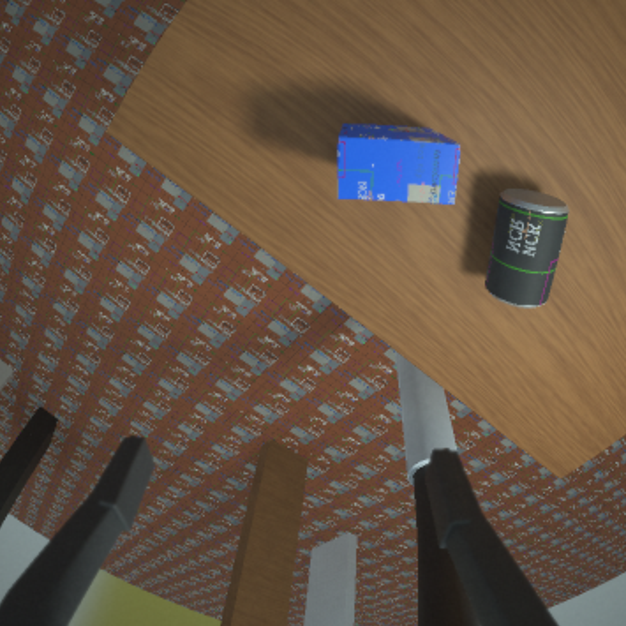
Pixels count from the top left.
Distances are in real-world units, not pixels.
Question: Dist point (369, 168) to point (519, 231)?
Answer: 172 mm

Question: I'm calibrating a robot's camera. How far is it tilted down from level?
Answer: 58 degrees

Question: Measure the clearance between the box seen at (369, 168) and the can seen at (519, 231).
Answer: 72 mm

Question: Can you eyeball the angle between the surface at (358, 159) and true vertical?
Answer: 90 degrees

